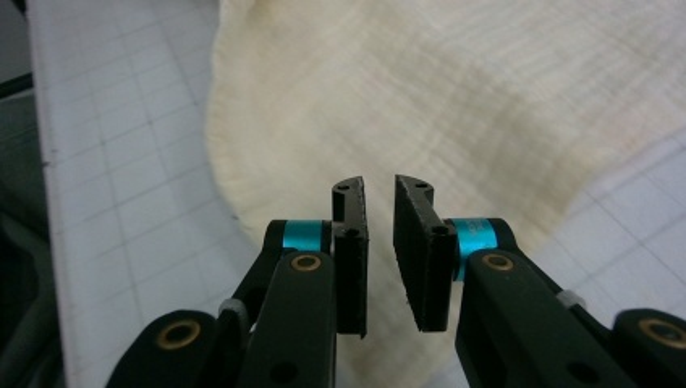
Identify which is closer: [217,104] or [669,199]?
[669,199]

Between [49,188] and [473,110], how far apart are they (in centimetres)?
19.4

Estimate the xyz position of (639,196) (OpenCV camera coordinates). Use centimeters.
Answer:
(11.2, 0.1, 13.1)

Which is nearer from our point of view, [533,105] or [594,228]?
[594,228]

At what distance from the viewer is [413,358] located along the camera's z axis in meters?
0.110

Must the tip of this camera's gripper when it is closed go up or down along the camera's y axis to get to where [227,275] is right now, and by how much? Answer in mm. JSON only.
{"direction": "down", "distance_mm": 21}

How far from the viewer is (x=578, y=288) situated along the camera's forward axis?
0.117 m

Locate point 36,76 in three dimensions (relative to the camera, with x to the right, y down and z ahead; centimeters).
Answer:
(-17.1, -6.6, 19.6)

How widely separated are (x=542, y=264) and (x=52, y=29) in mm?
295

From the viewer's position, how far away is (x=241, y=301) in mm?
68

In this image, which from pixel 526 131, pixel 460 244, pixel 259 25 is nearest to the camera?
pixel 460 244

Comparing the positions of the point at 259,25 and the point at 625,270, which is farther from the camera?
the point at 259,25

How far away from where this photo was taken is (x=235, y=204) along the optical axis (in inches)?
5.64

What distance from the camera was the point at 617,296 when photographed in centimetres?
11.5

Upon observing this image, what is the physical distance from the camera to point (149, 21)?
0.212 meters

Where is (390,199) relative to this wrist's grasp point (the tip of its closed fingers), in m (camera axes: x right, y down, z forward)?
(0.009, -0.006, 0.020)

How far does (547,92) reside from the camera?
0.159 m

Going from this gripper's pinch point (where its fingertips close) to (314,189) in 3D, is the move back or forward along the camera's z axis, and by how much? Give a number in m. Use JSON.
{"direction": "forward", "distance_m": 0.026}

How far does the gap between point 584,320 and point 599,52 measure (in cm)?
16.6

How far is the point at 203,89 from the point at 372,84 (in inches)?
3.40

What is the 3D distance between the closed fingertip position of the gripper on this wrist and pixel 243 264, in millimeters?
51

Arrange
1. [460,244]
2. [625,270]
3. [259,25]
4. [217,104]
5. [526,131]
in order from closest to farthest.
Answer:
[460,244] < [625,270] < [526,131] < [217,104] < [259,25]

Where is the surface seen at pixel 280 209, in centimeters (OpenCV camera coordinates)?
(-2.4, 0.6, 13.7)

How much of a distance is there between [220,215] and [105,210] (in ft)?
0.169

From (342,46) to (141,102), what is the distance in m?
0.107

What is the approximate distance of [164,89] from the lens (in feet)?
0.595

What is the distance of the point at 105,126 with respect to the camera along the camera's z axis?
17.2 centimetres
